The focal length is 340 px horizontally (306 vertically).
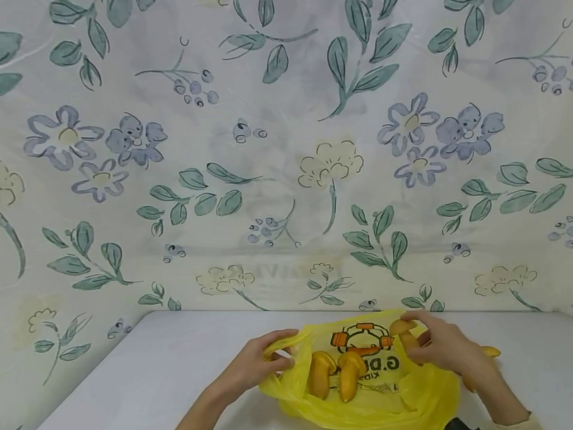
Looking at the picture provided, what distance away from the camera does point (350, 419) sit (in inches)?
18.82

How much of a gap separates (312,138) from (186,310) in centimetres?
55.3

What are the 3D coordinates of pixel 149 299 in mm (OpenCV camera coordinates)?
(-312, 219, 844)

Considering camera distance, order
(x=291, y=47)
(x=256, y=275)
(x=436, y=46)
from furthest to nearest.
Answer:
(x=256, y=275) → (x=291, y=47) → (x=436, y=46)

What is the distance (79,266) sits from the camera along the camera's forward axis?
70.0 centimetres

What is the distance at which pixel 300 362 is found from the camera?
0.572 m

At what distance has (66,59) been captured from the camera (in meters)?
0.584

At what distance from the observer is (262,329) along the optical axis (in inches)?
34.78

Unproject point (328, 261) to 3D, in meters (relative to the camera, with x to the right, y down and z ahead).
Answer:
(0.090, 0.109, 0.710)

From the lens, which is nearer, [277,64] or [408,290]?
[277,64]

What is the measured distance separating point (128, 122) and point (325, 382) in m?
0.621

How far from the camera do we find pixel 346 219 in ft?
2.166

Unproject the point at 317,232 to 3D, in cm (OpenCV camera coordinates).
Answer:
(6.4, 4.0, 68.4)

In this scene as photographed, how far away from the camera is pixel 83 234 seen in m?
0.705

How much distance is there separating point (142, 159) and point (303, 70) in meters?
0.357

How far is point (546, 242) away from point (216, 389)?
2.144 feet

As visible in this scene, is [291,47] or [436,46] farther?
[291,47]

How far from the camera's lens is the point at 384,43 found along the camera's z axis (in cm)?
52.4

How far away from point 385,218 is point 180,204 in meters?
0.416

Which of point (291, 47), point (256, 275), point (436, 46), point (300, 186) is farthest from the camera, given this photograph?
point (256, 275)

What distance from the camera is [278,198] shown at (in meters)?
0.681

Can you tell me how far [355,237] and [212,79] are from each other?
411 millimetres

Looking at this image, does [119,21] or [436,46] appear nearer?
[436,46]
